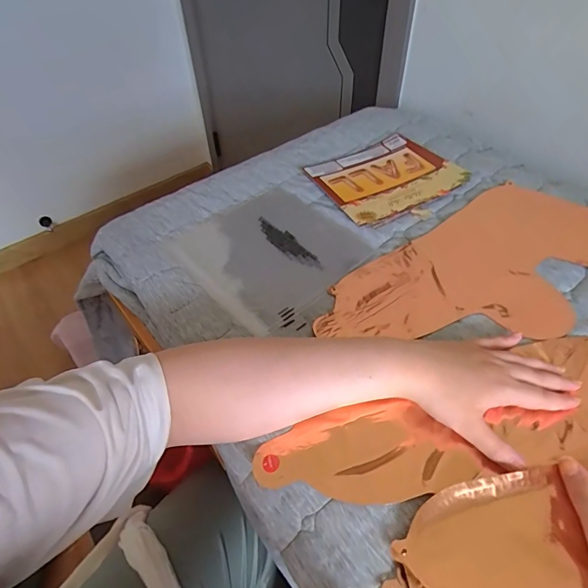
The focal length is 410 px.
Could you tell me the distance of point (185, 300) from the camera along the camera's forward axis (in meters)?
0.479

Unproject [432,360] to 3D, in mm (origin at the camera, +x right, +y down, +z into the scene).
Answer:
(124, 59, 366)

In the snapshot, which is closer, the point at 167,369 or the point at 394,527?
the point at 394,527

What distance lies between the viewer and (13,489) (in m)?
0.271

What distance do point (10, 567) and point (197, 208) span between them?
0.435 metres

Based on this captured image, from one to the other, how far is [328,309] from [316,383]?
0.124 metres

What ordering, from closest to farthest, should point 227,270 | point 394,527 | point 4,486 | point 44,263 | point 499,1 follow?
point 4,486, point 394,527, point 227,270, point 499,1, point 44,263

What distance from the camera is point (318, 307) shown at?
467 millimetres

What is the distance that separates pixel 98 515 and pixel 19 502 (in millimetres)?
66

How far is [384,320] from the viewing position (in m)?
0.456

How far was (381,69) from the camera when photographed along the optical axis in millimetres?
957

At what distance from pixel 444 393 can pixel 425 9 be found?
840 millimetres

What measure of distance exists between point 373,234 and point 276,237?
131 mm

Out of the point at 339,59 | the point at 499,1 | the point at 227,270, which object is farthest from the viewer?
the point at 339,59

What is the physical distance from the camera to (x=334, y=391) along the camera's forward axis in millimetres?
363

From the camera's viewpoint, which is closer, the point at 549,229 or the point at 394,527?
the point at 394,527

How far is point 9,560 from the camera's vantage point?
27.8cm

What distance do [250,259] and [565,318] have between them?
14.37 inches

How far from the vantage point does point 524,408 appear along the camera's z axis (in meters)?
0.384

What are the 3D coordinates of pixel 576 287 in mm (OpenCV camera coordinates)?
(332, -8, 480)

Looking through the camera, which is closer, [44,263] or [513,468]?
[513,468]

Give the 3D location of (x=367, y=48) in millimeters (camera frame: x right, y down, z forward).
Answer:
(175, -583, 971)

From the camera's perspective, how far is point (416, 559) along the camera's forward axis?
30.4cm
